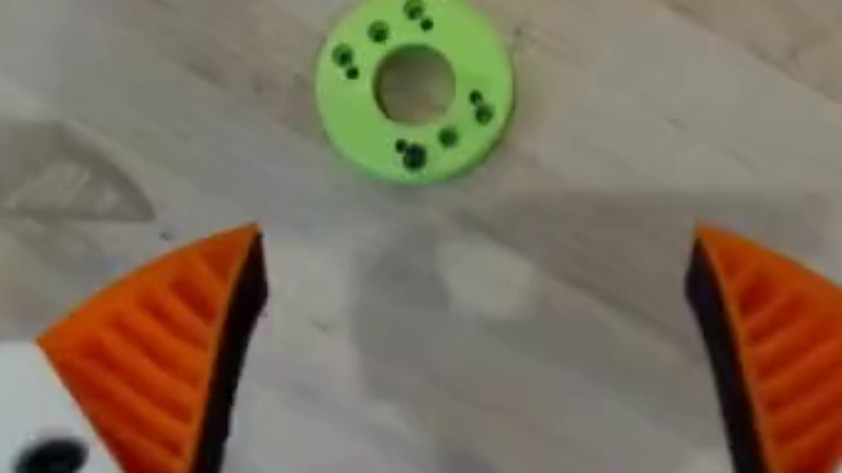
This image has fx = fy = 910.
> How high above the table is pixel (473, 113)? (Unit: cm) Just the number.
1.9
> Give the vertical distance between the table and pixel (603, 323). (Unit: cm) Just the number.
0.0
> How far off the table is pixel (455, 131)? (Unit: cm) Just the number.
1.7
